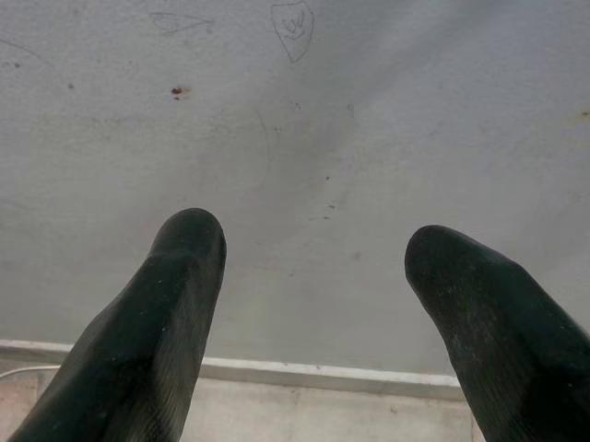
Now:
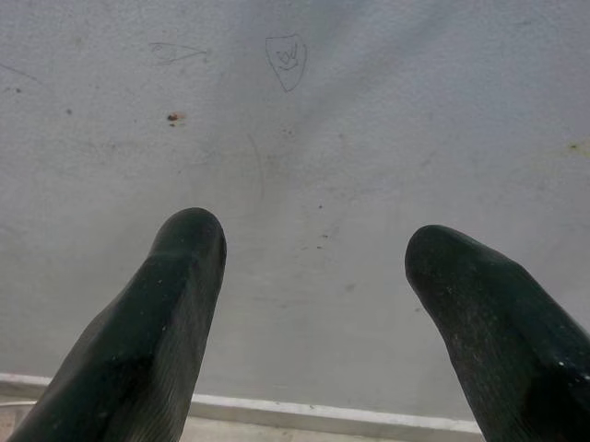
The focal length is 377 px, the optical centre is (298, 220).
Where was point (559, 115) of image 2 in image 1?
[572, 81]
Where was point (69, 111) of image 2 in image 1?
[71, 86]
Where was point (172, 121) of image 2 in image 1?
[177, 94]
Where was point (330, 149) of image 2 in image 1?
[337, 120]
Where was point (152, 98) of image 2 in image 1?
[155, 70]
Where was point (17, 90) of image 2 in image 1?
[16, 65]
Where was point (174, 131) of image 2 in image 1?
[179, 104]
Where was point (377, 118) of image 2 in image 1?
[386, 88]
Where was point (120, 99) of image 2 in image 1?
[122, 73]
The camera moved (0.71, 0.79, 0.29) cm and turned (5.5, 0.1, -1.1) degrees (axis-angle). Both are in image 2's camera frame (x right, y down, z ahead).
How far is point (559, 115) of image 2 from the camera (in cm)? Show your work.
Match in image 1: (572, 81)
Lens distortion: small
Without the rotation = (572, 81) rotated by (-5.5, -0.1, 1.1) degrees = (565, 126)
Parallax in y = 126 - 115 = 11 px
Pixels from centre = 126 - 220 = -94 px
Depth = (focal length · move down - pixels from centre · move ahead) / parallax = (377 · 0.79 - (-94) · 0.29) / 11 = (297.83 - (-27.26)) / 11 = 325.09 / 11 = 29.6 cm
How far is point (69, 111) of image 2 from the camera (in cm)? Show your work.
Match in image 1: (71, 86)
Lens distortion: small
Without the rotation = (71, 86) rotated by (-5.5, -0.1, 1.1) degrees = (79, 121)
Parallax in x = 79 - 69 = 10 px
Pixels from centre = 79 - 298 = -219 px
Depth = (focal length · move right - pixels from centre · move ahead) / parallax = (377 · 0.71 - (-219) · 0.29) / 10 = (267.67 - (-63.51)) / 10 = 331.18 / 10 = 33.1 cm
